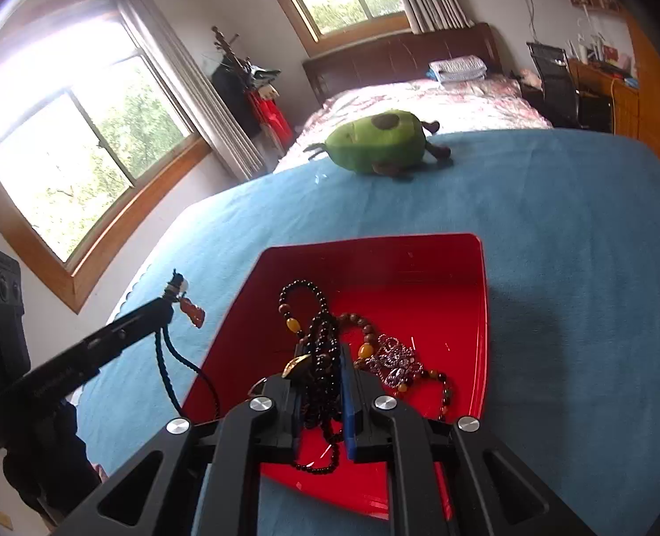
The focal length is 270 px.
Out of the tray at pixel (432, 281) and the purple ornament at pixel (394, 360), closest to the camera is the purple ornament.
How much farther pixel (237, 119) is than pixel (290, 339) from the camera: 157.9 cm.
In camera coordinates, pixel (296, 263) has a depth of 33.1 cm.
Along the camera's viewing axis, the green plush toy at pixel (378, 143) is 41.6 cm out.
Between pixel (490, 143) and pixel (370, 70), the one that lies farther from the camera is pixel (370, 70).
Comparing pixel (306, 459) with pixel (277, 307), the nearer to the camera is pixel (306, 459).
